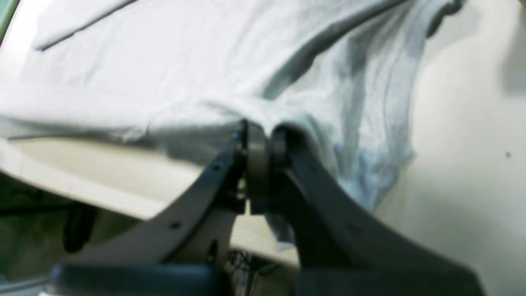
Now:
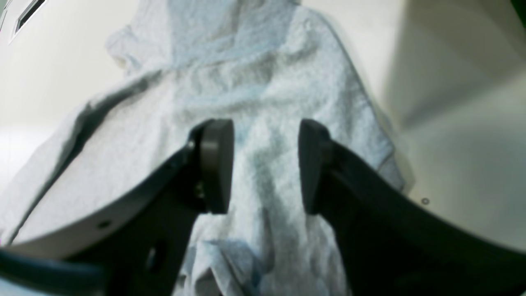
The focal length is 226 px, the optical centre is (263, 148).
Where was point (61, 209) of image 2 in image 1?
[139, 74]
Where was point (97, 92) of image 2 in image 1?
out of view
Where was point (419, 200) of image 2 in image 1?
[502, 151]
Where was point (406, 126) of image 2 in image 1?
[514, 93]
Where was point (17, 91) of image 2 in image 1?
out of view
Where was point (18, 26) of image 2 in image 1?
out of view
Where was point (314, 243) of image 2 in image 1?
[399, 162]
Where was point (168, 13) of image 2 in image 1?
out of view
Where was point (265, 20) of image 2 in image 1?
out of view
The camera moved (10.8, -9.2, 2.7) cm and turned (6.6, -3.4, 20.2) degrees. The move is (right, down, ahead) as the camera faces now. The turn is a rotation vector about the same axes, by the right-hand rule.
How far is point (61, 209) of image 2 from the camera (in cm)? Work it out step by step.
Same point in image 1: (139, 74)
Lens distortion: small
Without the rotation = (139, 74) rotated by (-6.6, 3.4, -20.2) degrees = (145, 145)
Parallax in x = 145 − 61 = 84 px
Pixels from centre = 145 − 263 = -118 px
Depth = (focal length × move right − pixels from centre × move ahead) ÷ parallax = (226 × 10.8 − (-118) × 2.7) ÷ 84 = (2440.8 − (-318.6)) ÷ 84 = 2759.4 ÷ 84 = 32.9 cm
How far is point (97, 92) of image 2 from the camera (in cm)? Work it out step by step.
Same point in image 1: out of view, so can't triangulate
Depth ≈ 32.5 cm
